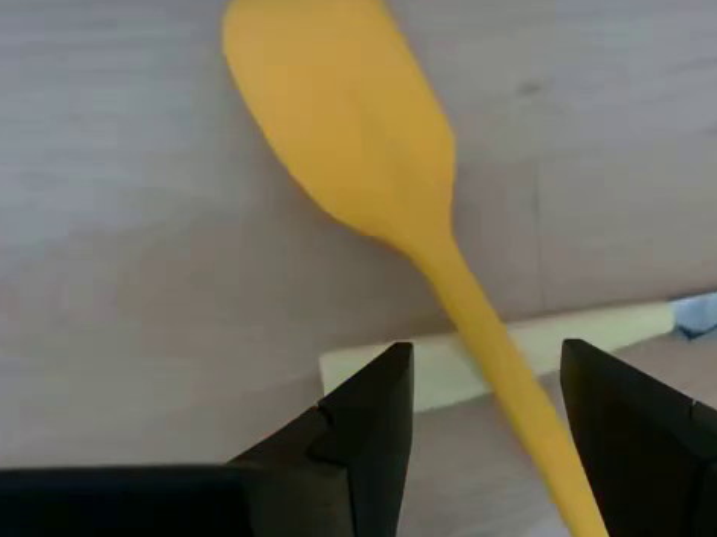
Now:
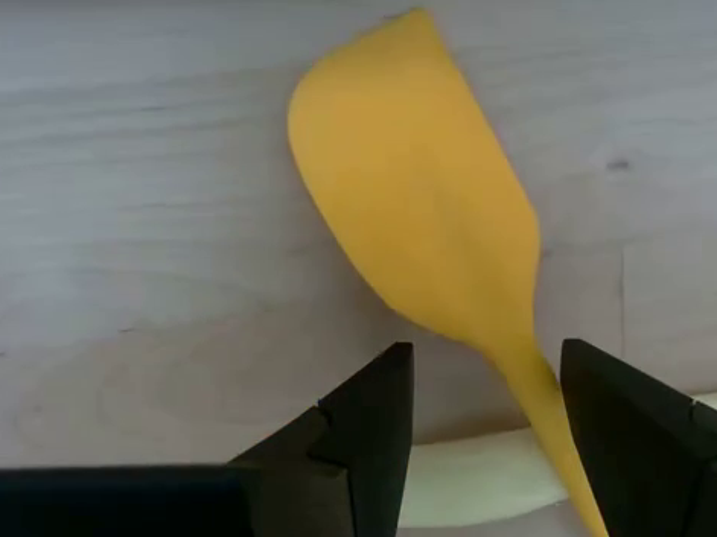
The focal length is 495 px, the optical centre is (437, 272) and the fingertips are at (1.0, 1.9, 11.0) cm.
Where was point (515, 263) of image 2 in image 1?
[434, 179]
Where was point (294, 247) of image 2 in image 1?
[230, 157]
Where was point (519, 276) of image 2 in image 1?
[439, 189]
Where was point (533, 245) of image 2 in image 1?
[450, 164]
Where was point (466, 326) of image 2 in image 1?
[394, 234]
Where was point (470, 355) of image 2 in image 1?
[399, 261]
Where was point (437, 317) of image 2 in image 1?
[370, 225]
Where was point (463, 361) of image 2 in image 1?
[390, 264]
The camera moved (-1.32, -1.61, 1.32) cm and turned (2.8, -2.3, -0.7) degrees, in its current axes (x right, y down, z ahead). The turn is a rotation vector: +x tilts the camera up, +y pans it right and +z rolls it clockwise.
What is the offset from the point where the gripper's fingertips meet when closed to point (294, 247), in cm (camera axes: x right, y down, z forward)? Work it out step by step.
In image 1: (230, 157)
Lens distortion: small
With the camera's turn undone = (230, 157) rotated by (-2.8, 2.3, 0.7) degrees = (256, 181)
Shift in y = 181 − 247 = -66 px
Pixels from centre = 181 − 272 = -91 px
Depth = (focal length × move down − pixels from centre × move ahead) / shift = (495 × (-1.61) − (-91) × 1.32) / (-66) = (-796.95 − (-120.12)) / (-66) = -676.83 / (-66) = 10.3 cm
Right of the camera = (x − centre x) × depth / focal length = (294 − 437) × 10.3 / 495 = -3.0 cm
Down from the camera = (y − centre y) × depth / focal length = (247 − 272) × 10.3 / 495 = -0.5 cm
Offset = (right, down, depth) − fingertips = (-3.0, -0.5, 10.3) − (1.0, 1.9, 11.0) = (-4.0, -2.4, -0.7) cm
Between the fingers? no
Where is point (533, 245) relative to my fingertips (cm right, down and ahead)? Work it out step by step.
In image 1: (450, 164)
Lens distortion: small
With the camera's turn undone = (450, 164) rotated by (-2.8, 2.3, 0.7) degrees = (471, 189)
Shift in x = 471 − 533 = -62 px
Pixels from centre = 471 − 437 = 34 px
Depth = (focal length × move right − pixels from centre × move ahead) / shift = (495 × (-1.32) − 34 × 1.32) / (-62) = (-653.4 − 44.88) / (-62) = -698.28 / (-62) = 11.3 cm
Right of the camera = (x − centre x) × depth / focal length = (533 − 437) × 11.3 / 495 = 2.2 cm
Down from the camera = (y − centre y) × depth / focal length = (245 − 272) × 11.3 / 495 = -0.6 cm
Offset = (right, down, depth) − fingertips = (2.2, -0.6, 11.3) − (1.0, 1.9, 11.0) = (1.2, -2.5, 0.3) cm
Between the fingers? no
